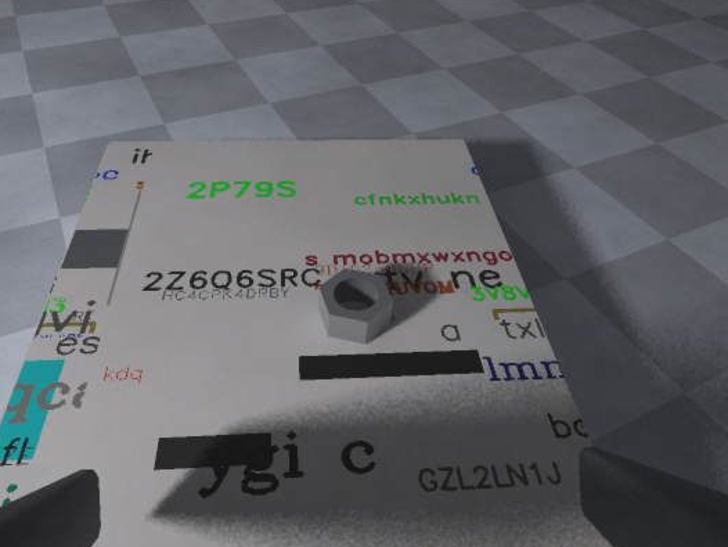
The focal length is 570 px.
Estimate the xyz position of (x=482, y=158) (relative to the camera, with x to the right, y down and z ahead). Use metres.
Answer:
(0.059, -0.057, 0.287)

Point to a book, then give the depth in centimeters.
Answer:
(299, 423), 14.8 centimeters

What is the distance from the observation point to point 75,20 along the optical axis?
1.231ft

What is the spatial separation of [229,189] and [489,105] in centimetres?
17.6

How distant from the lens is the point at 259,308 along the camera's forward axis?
6.85 inches

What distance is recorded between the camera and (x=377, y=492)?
136 millimetres

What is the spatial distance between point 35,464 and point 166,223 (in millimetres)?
91

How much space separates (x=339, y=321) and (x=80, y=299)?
0.080m

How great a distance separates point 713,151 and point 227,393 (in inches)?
11.17

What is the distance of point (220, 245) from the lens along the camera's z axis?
0.631ft

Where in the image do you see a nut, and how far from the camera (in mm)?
[356,291], 176 mm

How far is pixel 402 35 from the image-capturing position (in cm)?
38.8

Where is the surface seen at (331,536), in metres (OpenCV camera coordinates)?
(-0.007, 0.059, 0.128)

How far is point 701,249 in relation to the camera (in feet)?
0.814

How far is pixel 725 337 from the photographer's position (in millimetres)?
214

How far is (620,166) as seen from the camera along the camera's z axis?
290 mm
